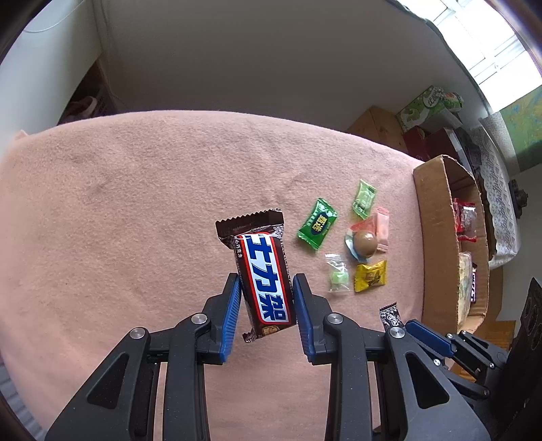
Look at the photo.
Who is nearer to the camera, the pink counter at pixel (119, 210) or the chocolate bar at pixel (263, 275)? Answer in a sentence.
Of the pink counter at pixel (119, 210) and the chocolate bar at pixel (263, 275), the one in front from the camera's view is the chocolate bar.

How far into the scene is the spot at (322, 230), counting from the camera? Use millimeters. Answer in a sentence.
Seen from the camera, the spot at (322, 230) lies at a depth of 185 mm.

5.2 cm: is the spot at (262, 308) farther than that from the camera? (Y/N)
Y

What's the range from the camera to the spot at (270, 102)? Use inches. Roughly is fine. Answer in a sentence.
The spot at (270, 102) lies at roughly 27 in from the camera.

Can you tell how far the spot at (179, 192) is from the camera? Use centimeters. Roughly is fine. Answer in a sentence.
Measured from the camera, the spot at (179, 192) is 16 cm away.

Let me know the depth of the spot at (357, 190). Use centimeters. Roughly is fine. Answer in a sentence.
From where the picture was taken, the spot at (357, 190) is about 21 cm away.

